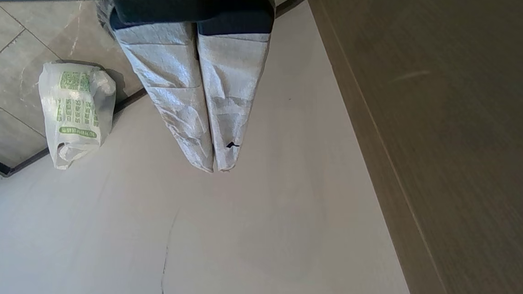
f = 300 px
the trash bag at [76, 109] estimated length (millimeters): 316
